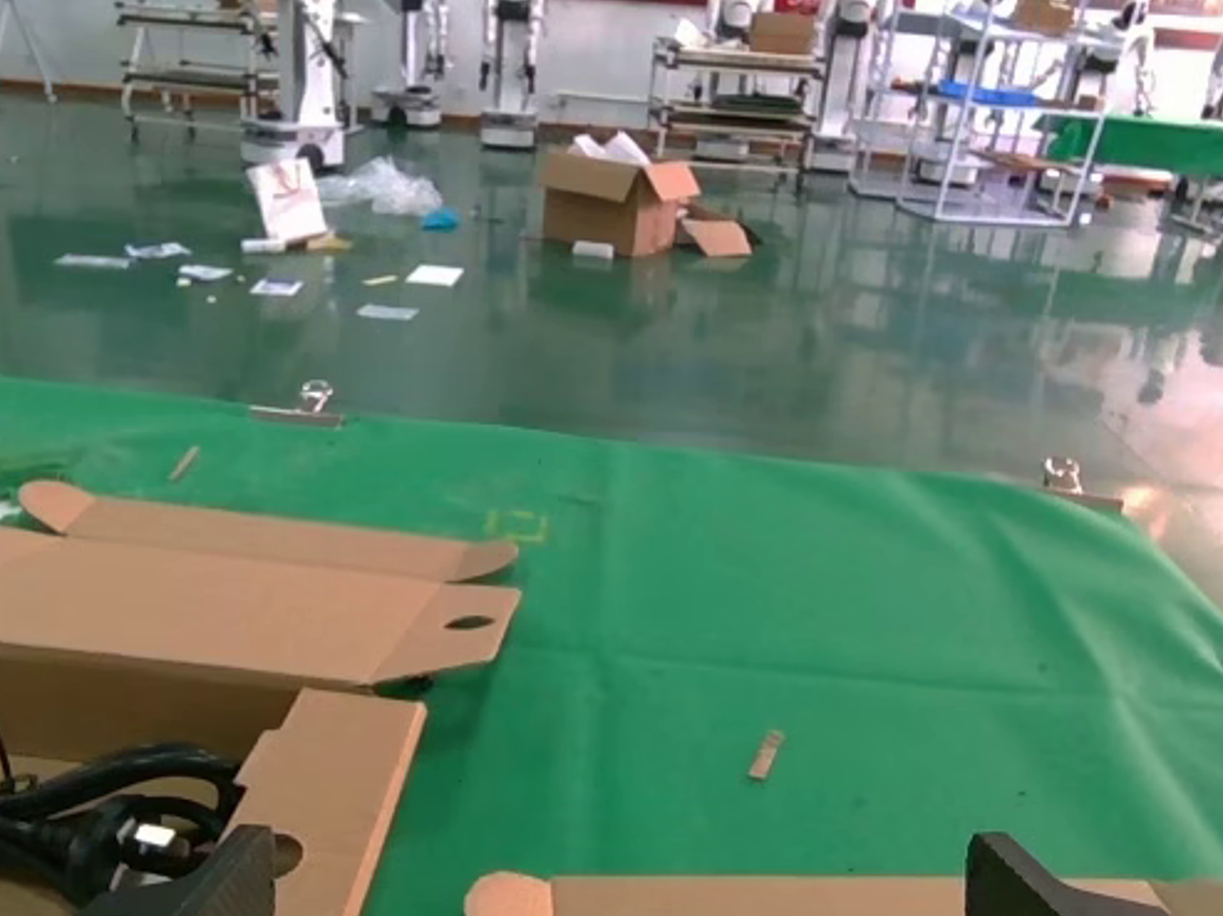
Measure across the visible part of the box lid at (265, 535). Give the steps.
Actual span ≈ 29.4 cm
Edge pixels: (21, 503), (503, 568)
Span in pixels = √((503 - 21)² + (568 - 503)²) = 486 px
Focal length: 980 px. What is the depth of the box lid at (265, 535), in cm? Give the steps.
Distance from the camera = focal length · actual span / span in pixels = 980 · 29.4 / 486 = 59.3 cm
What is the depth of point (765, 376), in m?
3.146
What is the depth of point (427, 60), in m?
5.868
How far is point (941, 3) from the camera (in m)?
5.283
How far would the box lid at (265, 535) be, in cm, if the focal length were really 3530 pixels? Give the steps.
Distance from the camera = focal length · actual span / span in pixels = 3530 · 29.4 / 486 = 213.5 cm
